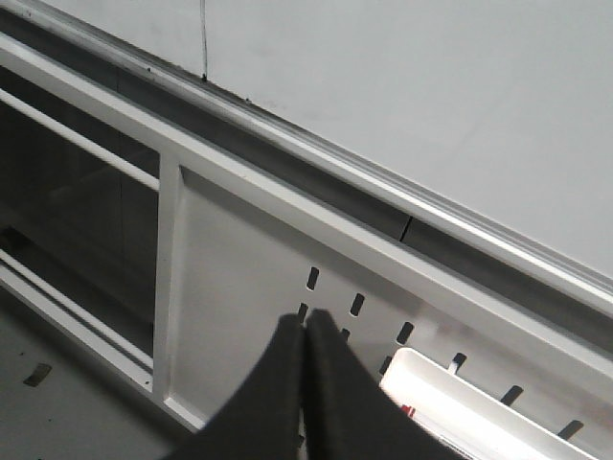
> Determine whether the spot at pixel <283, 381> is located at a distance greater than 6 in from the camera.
No.
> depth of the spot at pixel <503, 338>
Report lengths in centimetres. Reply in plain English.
Seen from the camera, the spot at pixel <503, 338> lies at a depth of 29.3 cm.
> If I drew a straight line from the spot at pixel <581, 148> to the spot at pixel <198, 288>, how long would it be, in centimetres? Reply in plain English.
Going straight from the spot at pixel <581, 148> to the spot at pixel <198, 288> covers 33.9 cm.
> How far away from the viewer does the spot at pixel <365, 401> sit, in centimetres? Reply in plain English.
Relative to the camera, the spot at pixel <365, 401> sits at a depth of 7.5 cm.
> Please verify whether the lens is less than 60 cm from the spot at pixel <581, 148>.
Yes.
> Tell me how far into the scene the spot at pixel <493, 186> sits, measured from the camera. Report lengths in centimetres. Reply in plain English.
In this image, the depth of the spot at pixel <493, 186> is roughly 25.3 cm.
